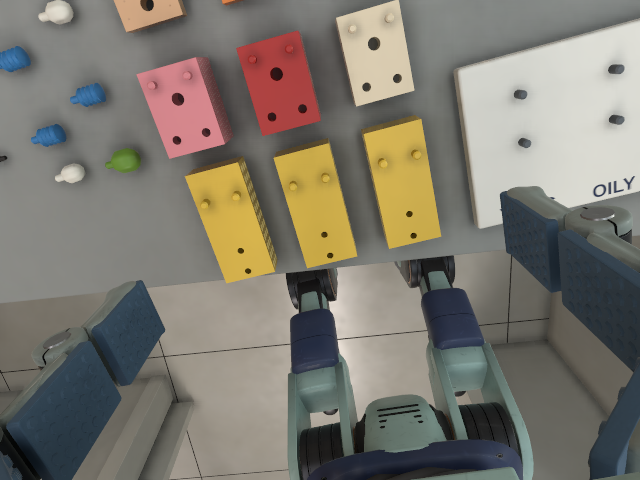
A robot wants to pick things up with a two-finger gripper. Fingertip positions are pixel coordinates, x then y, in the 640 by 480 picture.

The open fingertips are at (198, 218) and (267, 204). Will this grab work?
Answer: Yes

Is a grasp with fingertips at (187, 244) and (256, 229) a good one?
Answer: No

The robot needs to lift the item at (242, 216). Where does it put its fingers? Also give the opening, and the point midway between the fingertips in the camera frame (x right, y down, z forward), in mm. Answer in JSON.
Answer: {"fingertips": [[202, 227], [271, 209]], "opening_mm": 77, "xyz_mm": [-88, -23, 464]}

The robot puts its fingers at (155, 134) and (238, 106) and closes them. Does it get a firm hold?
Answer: Yes

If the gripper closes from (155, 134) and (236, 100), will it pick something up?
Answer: Yes

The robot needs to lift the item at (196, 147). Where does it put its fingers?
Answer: [[154, 124], [229, 88]]

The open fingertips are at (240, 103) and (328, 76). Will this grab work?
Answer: Yes

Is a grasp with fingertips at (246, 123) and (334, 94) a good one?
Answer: Yes

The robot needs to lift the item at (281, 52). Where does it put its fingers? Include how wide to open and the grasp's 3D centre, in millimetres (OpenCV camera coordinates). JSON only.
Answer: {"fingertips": [[242, 94], [322, 72]], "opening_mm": 77, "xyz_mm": [-35, -144, 406]}

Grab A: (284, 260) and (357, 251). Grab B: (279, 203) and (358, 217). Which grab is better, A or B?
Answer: B

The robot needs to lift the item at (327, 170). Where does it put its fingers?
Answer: [[282, 211], [354, 193]]

